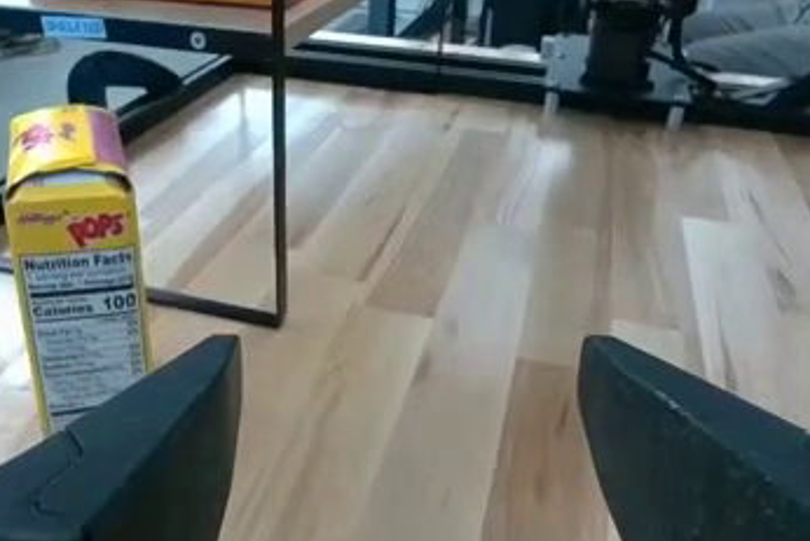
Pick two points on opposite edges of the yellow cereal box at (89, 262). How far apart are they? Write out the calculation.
True size: about 3.9 cm
Endpoints: (17, 275), (139, 254)
Apparent size = sqrt((139 - 17)^2 + (275 - 254)^2) = 124 px
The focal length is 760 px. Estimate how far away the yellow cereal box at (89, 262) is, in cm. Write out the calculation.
Depth = focal length * true size / apparent size = 760 * 3.9 / 124 = 23.9 cm
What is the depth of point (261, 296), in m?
0.41
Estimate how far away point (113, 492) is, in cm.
6.3
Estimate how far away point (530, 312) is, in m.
0.40
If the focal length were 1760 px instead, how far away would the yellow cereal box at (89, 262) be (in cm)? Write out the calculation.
Depth = focal length * true size / apparent size = 1760 * 3.9 / 124 = 55.4 cm
